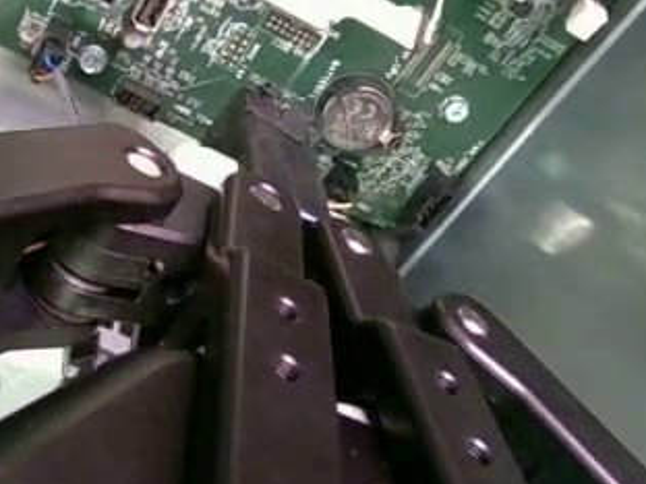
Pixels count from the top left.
Which object has the greater depth, point (222, 472) or point (63, 9)?
=> point (63, 9)
which one closer to camera, point (69, 243) or point (446, 174)?
=> point (69, 243)
Depth check: which is nearer the camera, point (17, 445) or point (7, 15)?
=> point (17, 445)
Next, the distance between point (222, 472) and point (7, 15). Answer in cm. Number only.
=> 17.0
